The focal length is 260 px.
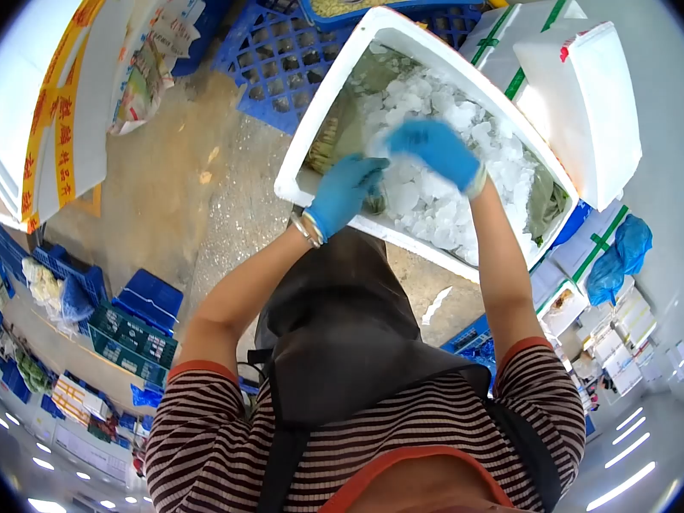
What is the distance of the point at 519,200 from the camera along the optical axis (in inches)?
19.80

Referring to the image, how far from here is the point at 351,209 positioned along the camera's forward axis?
1.178ft

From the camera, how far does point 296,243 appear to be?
1.199ft

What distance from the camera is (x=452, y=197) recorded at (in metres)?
0.482

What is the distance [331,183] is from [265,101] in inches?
30.95

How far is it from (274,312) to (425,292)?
142.2 centimetres

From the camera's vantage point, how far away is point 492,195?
0.292m

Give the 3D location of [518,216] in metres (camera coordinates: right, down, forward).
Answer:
(0.416, -0.093, 0.516)

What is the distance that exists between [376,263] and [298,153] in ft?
1.237

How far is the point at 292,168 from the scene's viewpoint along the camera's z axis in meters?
0.427

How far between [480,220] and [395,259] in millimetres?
1251

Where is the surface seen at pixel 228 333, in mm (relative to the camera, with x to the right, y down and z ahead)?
(-152, 103, 318)

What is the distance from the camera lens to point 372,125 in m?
0.437

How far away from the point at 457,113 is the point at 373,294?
0.416 meters

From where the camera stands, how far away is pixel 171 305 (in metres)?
1.484

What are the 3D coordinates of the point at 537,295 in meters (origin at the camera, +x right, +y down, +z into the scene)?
(1.068, 0.218, 1.140)

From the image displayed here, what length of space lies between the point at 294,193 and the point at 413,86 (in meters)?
0.313

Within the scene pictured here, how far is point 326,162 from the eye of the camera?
1.767 ft
